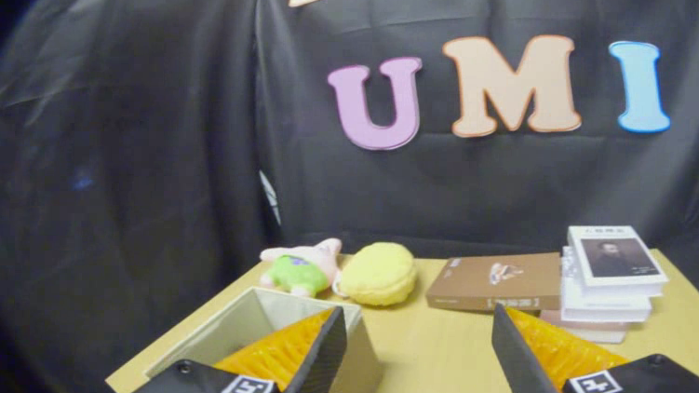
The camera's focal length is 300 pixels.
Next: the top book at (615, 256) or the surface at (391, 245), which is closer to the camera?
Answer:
top book at (615, 256)
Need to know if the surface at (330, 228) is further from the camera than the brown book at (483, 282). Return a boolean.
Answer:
true
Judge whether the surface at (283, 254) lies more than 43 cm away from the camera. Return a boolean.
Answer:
true
